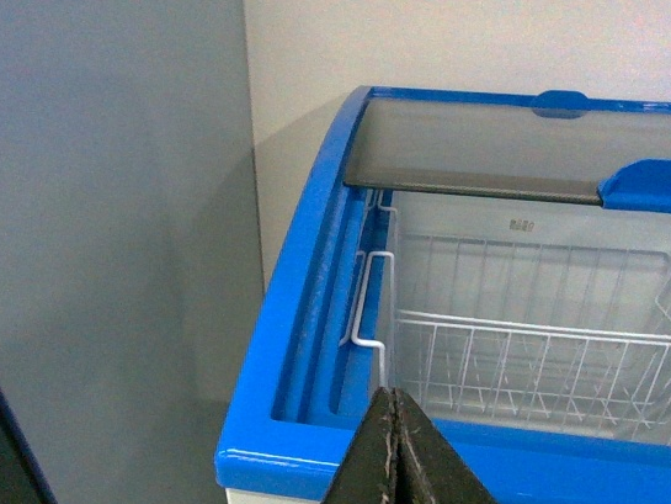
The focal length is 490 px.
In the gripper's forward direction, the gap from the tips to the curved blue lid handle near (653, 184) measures 0.288 meters.
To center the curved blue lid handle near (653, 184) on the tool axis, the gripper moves 0.227 meters to the right and 0.039 meters down.
